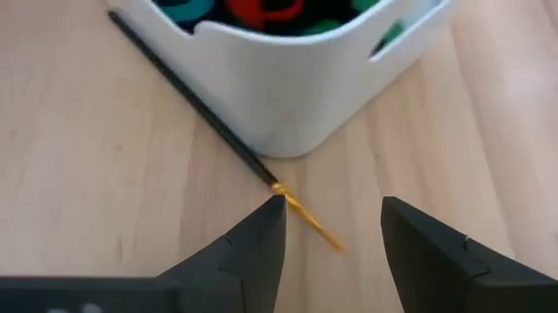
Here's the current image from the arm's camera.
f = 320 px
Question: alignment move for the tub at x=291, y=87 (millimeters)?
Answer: Left 16 mm; up 47 mm

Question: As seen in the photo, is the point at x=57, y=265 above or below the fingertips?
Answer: Below

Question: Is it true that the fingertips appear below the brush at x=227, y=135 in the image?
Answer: Yes

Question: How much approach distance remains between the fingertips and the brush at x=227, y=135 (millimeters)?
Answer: Around 48 mm

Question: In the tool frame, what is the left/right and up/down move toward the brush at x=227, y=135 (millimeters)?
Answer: Left 48 mm; up 22 mm

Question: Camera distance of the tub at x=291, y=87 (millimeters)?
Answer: Around 91 mm

